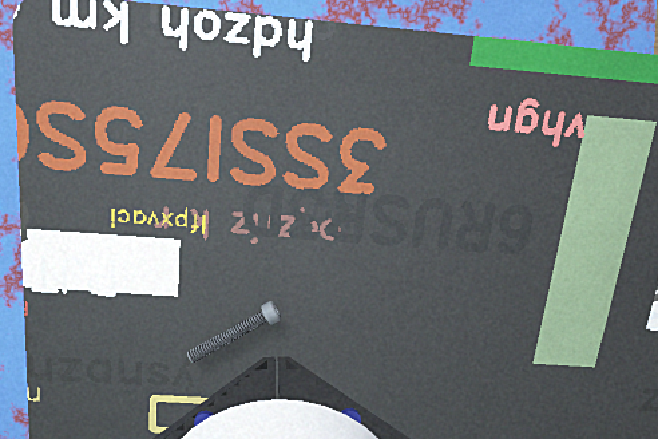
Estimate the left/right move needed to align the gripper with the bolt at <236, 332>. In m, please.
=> left: 0.017 metres
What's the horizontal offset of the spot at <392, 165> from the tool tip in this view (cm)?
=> right: 4.9 centimetres
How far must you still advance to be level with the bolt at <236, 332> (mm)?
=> ~13 millimetres
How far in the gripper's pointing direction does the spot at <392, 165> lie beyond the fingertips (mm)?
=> ~23 millimetres
